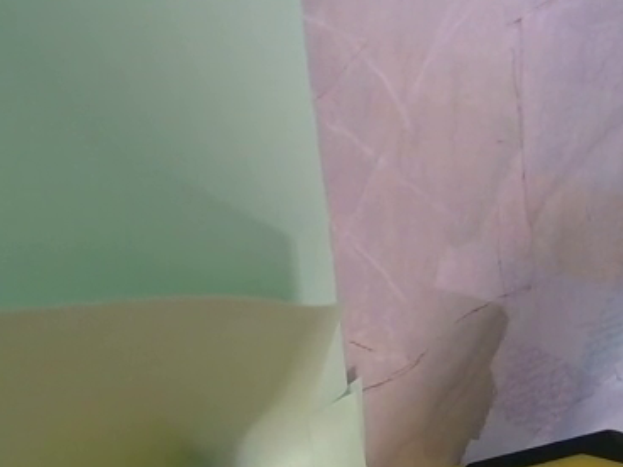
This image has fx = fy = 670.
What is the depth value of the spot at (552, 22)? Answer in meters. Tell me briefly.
In camera coordinates, the spot at (552, 22) has a depth of 0.116 m.
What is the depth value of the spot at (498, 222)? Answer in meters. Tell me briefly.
In camera coordinates, the spot at (498, 222) has a depth of 0.126 m.
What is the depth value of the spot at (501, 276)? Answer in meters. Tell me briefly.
In camera coordinates, the spot at (501, 276) has a depth of 0.134 m.
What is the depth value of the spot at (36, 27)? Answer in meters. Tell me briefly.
In camera coordinates, the spot at (36, 27) has a depth of 0.055 m.
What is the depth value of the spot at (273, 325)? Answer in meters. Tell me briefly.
In camera coordinates, the spot at (273, 325) has a depth of 0.089 m.
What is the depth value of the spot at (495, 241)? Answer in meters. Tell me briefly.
In camera coordinates, the spot at (495, 241) has a depth of 0.127 m.
